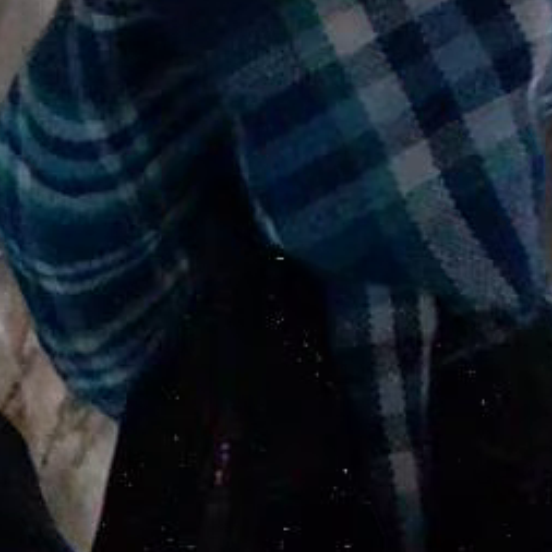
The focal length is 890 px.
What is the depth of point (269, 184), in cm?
6.6
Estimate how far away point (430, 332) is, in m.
0.06
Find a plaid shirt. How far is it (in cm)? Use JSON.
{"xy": [341, 5], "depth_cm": 6.0}
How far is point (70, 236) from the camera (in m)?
0.09
